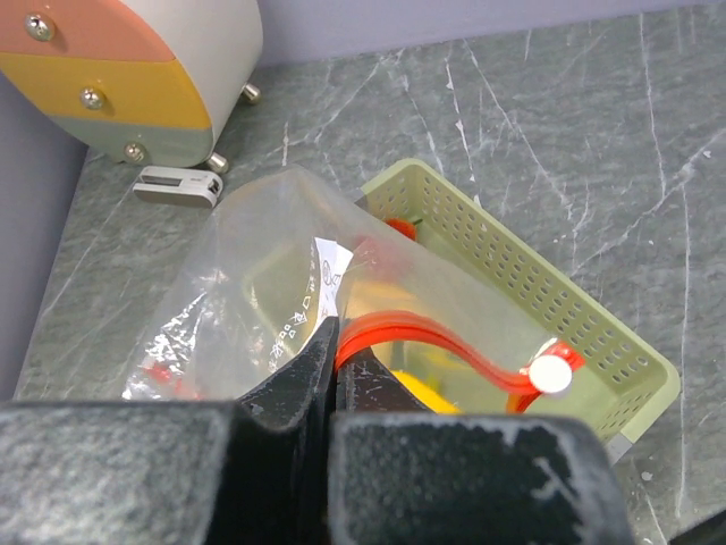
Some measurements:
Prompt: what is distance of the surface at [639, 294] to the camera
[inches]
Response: ~16.7 in.

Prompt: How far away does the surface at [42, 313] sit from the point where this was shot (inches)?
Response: ~19.6 in.

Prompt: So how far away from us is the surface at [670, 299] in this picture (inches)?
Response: ~16.5 in.

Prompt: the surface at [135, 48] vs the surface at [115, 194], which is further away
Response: The surface at [115, 194].

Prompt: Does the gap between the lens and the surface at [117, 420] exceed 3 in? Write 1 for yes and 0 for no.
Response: 0

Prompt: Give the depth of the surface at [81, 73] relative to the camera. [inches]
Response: ~16.8 in.

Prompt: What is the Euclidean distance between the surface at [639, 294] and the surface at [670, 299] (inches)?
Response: ~1.1 in.

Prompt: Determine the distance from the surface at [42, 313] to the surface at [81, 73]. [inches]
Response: ~10.5 in.

